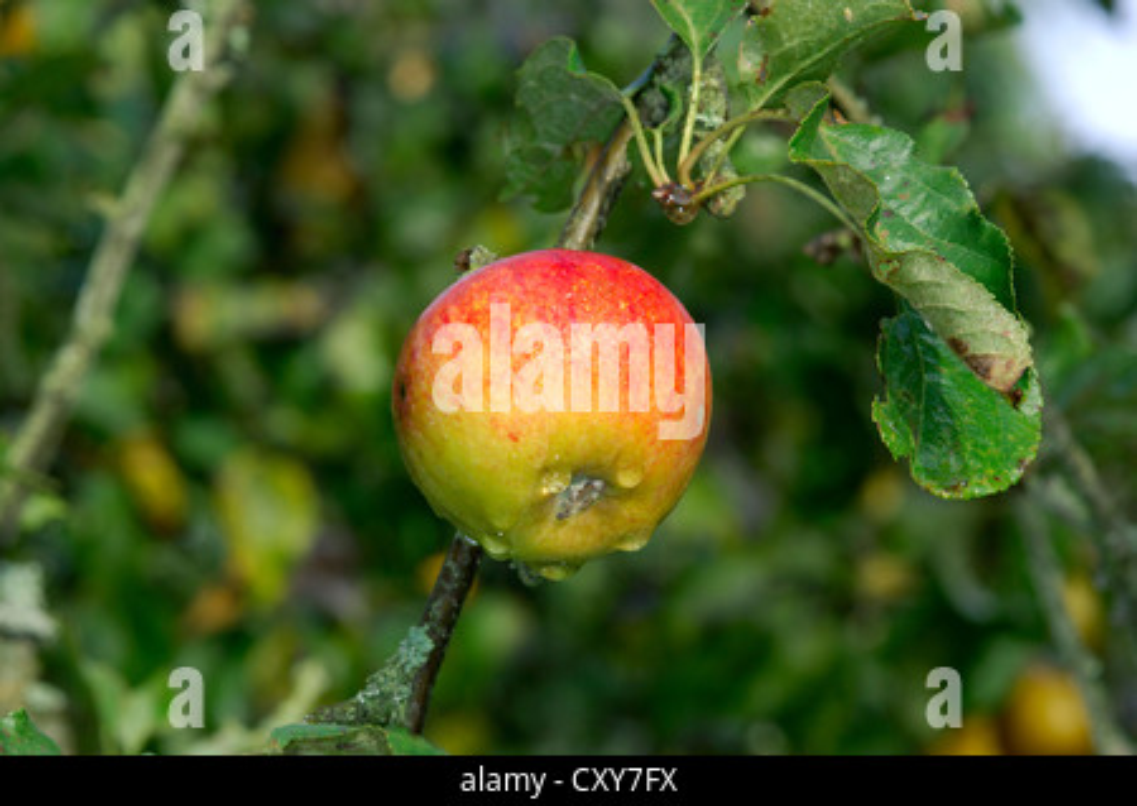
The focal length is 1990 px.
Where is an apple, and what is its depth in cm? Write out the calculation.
Location: (554, 408)
Endpoints: (481, 544), (630, 264)
Size in pixels = √((630 - 481)² + (544 - 264)²) = 317 px
True size ≈ 6.9 cm
Distance = focal length × true size / size in pixels = 1990 × 6.9 / 317 = 43.3 cm
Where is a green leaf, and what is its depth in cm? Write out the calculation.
Location: (941, 309)
Endpoints: (814, 87), (1001, 486)
Size in pixels = √((1001 - 814)² + (486 - 87)²) = 441 px
True size ≈ 9.7 cm
Distance = focal length × true size / size in pixels = 1990 × 9.7 / 441 = 43.8 cm
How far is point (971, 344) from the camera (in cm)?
42.8
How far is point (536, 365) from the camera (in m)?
0.427
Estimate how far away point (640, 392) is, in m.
0.434
